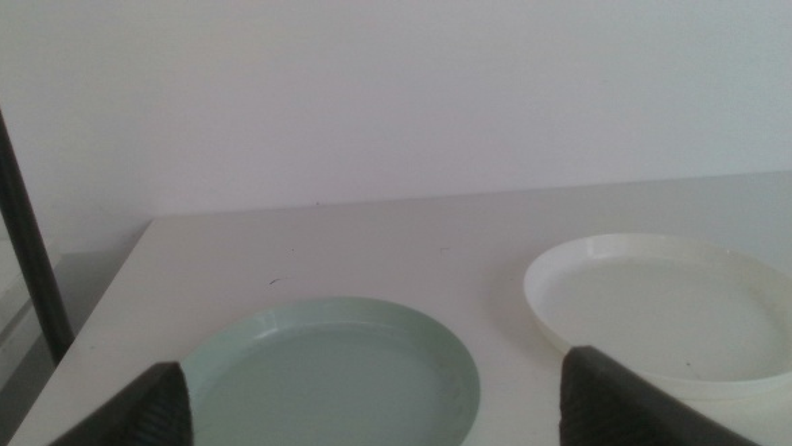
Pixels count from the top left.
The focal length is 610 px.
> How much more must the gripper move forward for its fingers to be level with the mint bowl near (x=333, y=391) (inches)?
~8.7 in
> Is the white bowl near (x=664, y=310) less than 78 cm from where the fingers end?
Yep
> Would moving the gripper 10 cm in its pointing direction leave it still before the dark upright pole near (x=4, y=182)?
Yep
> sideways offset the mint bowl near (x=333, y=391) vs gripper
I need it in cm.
Left 2.2 cm
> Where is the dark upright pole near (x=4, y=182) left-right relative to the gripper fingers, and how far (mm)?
Left 232 mm
